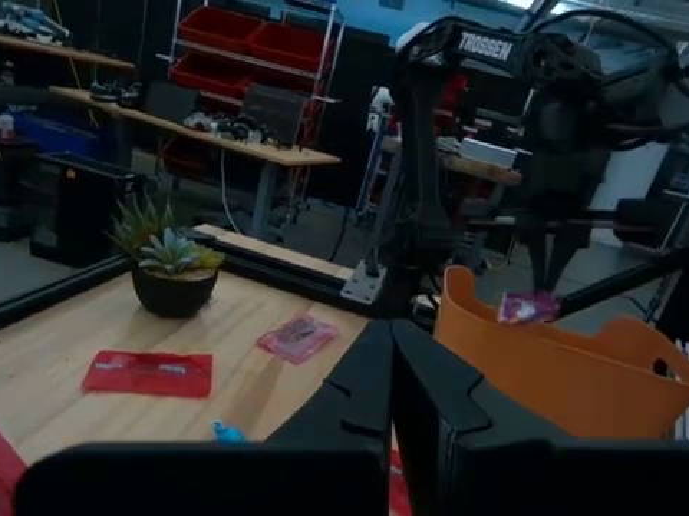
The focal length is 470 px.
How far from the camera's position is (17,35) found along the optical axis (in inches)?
110.46

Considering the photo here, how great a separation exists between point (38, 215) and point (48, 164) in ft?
1.04

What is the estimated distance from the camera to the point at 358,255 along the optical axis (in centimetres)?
331.6

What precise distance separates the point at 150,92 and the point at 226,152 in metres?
0.57

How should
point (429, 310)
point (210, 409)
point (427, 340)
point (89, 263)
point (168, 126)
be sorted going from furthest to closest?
point (168, 126) > point (89, 263) > point (429, 310) > point (210, 409) > point (427, 340)

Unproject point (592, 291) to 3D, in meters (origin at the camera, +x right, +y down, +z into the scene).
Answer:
(0.329, 0.045, 0.618)

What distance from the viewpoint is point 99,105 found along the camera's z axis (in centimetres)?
272.9

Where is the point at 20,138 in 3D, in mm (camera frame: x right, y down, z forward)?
(-1654, -612, 2338)

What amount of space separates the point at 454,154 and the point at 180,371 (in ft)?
7.26

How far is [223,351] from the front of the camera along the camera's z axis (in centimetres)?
51.3

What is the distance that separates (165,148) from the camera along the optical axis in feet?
11.11

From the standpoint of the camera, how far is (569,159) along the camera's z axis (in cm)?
43.7

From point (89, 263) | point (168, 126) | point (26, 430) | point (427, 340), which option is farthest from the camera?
point (168, 126)

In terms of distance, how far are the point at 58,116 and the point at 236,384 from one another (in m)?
3.24

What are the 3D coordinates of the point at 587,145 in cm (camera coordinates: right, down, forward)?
(23.8, -11.0, 45.5)

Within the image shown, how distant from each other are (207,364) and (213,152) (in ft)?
9.64

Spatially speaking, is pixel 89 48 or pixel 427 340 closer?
pixel 427 340

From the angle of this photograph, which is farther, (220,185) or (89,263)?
(220,185)

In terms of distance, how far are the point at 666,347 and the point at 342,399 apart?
609 mm

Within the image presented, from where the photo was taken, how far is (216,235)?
32.25 inches

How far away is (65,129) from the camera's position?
267.4 cm

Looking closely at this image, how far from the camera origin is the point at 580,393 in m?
0.47

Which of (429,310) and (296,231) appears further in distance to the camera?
(296,231)
